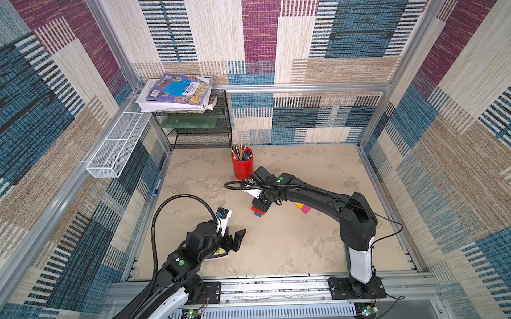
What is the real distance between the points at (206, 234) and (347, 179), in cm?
80.6
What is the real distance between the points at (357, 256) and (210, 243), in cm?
42.9
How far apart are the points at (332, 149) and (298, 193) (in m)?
0.745
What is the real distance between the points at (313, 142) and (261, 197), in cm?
66.7
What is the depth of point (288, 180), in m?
0.645
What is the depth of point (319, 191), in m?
0.570
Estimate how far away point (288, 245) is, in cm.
86.2
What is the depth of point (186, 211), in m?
0.964
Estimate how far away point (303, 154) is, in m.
1.202
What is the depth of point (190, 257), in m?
0.603
